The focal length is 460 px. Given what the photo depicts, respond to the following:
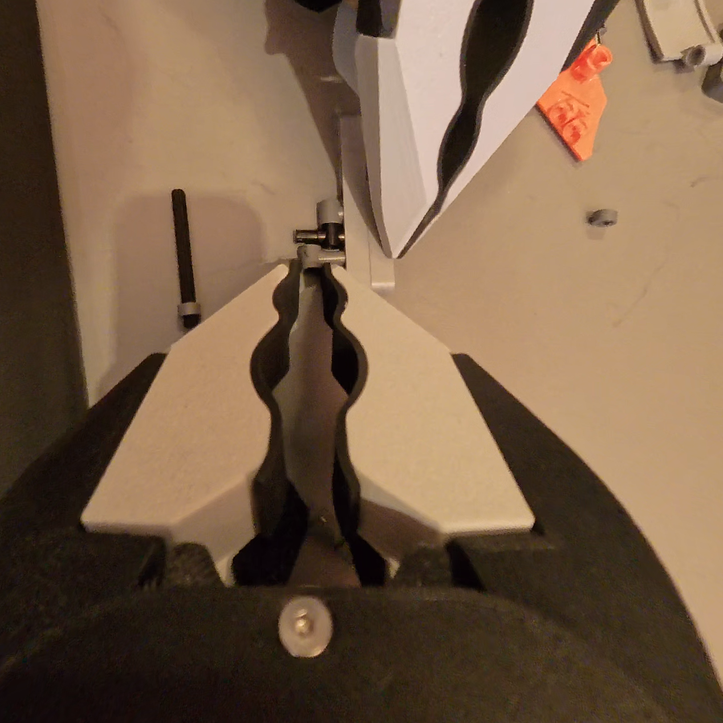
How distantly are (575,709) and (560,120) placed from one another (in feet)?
0.574

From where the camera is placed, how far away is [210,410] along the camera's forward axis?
3.14 inches

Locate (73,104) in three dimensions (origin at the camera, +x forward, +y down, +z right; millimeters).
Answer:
(140, -90, -100)

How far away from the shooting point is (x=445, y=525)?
0.224 feet

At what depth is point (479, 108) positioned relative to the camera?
0.385ft

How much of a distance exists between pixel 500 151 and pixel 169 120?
0.120 meters

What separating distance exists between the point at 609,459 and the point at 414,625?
5.53 inches

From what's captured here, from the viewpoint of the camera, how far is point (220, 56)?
149 millimetres

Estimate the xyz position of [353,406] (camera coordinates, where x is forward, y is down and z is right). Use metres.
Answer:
(0.084, 0.007, -0.002)

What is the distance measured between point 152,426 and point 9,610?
0.097ft

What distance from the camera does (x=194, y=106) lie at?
147 millimetres

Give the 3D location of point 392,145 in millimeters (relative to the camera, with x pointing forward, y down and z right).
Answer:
(115, -57, 7)

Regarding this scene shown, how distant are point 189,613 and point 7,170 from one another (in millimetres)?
142

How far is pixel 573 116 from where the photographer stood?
0.540 ft

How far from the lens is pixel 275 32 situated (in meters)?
0.152

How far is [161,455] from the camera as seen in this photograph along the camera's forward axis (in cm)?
7.2

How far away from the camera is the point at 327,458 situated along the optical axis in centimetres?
15.5
